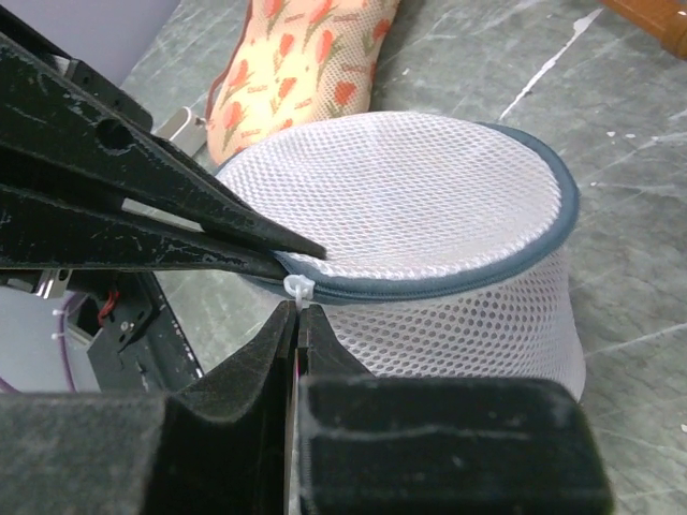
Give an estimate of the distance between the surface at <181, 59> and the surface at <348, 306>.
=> 56.1 centimeters.
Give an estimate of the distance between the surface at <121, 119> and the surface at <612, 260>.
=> 28.4 centimeters.
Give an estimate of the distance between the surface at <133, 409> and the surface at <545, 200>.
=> 16.9 centimeters.
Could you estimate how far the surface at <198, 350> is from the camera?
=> 44.2 centimeters.
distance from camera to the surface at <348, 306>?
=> 15.1 centimeters.
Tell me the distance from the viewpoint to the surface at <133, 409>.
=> 3.2 centimeters.
